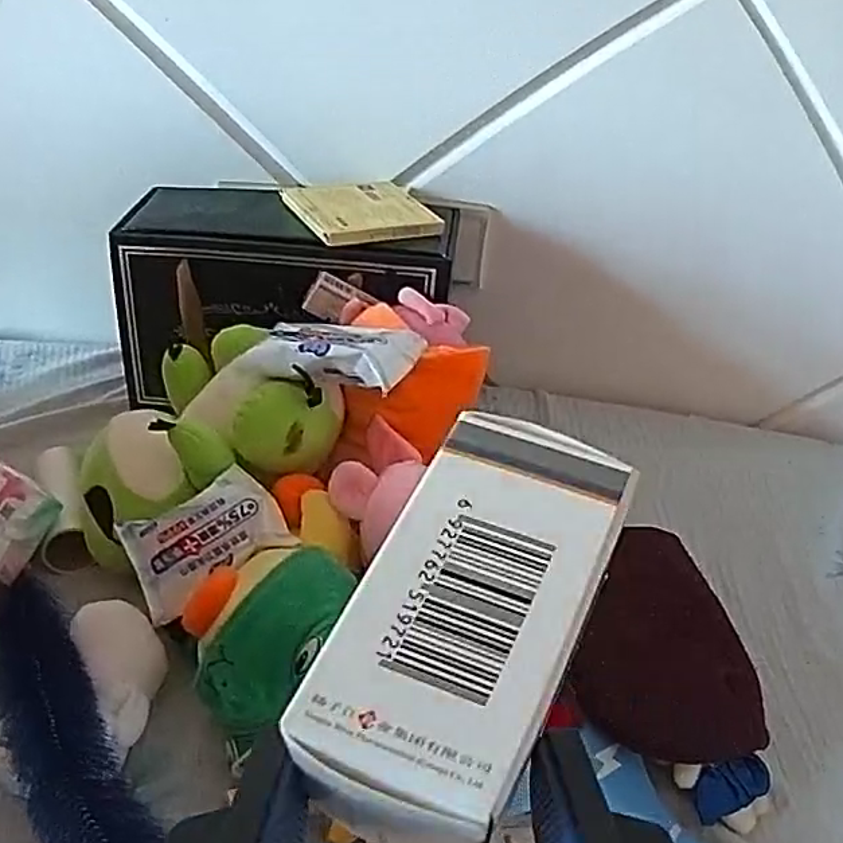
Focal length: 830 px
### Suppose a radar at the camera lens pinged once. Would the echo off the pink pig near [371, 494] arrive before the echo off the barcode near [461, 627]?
No

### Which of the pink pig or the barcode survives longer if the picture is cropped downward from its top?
The barcode

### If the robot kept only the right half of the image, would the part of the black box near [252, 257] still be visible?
No

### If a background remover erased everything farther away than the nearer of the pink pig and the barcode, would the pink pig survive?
No

